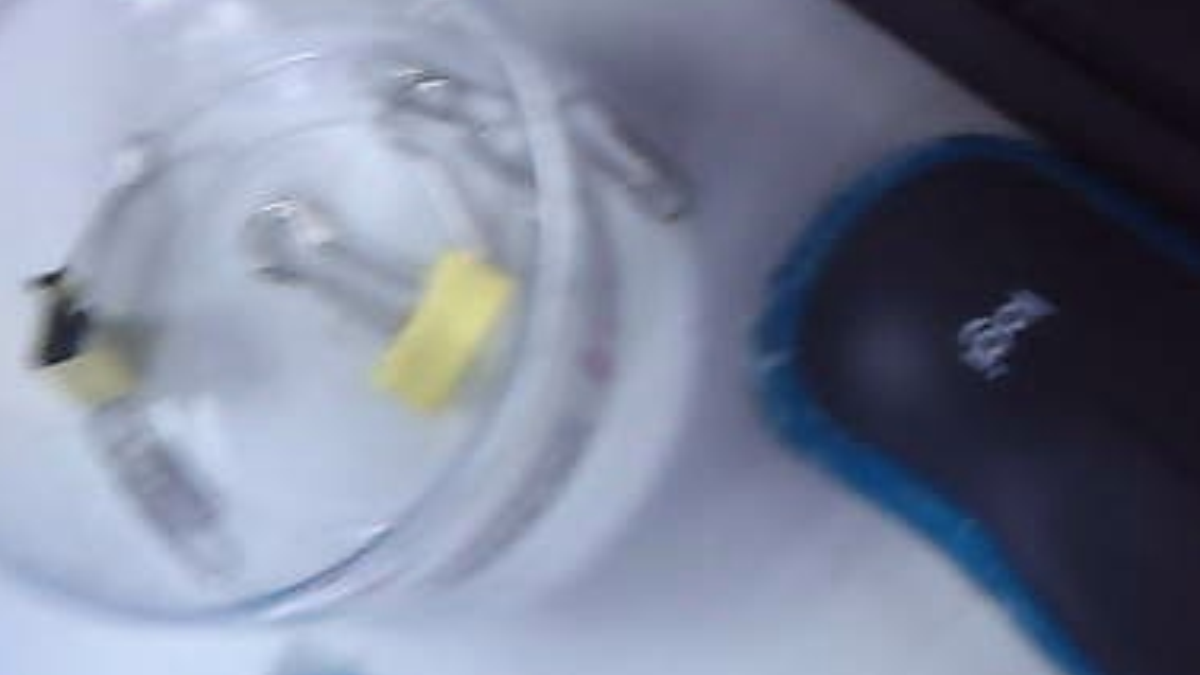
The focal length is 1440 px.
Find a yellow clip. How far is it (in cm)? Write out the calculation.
Position in the image: (469, 294)
Opposite edges: (404, 403), (486, 259)
Size in pixels = sqrt((486 - 404)**2 + (403 - 259)**2) = 166 px
Actual size ~ 2.7 cm
Depth = focal length * actual size / size in pixels = 1440 * 2.7 / 166 = 23.4 cm
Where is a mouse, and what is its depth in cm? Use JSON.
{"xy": [1150, 447], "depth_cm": 18.7}
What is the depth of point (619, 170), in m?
0.239
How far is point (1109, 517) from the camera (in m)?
0.189
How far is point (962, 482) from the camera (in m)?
0.194
